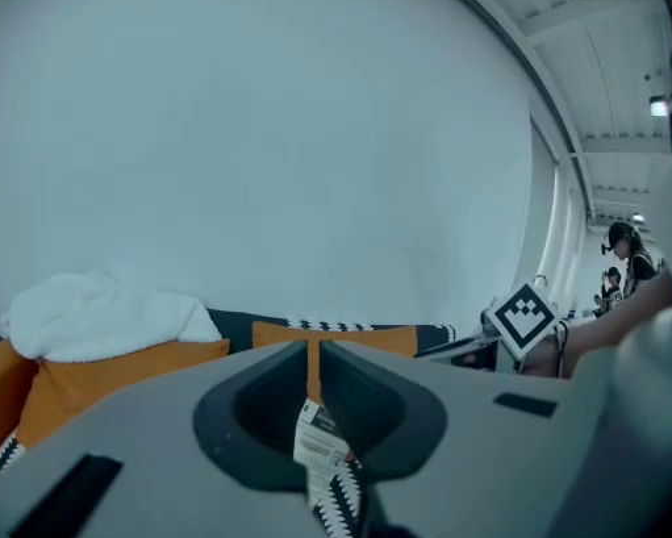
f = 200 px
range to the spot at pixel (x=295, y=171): 506 mm
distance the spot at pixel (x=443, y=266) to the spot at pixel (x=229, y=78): 1025 mm
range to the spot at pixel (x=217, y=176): 431 mm
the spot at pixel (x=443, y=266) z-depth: 818 mm
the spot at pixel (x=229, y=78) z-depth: 359 mm
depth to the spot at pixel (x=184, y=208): 417 mm
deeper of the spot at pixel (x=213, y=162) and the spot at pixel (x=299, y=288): The spot at pixel (x=299, y=288)
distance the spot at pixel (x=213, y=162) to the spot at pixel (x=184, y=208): 148 mm
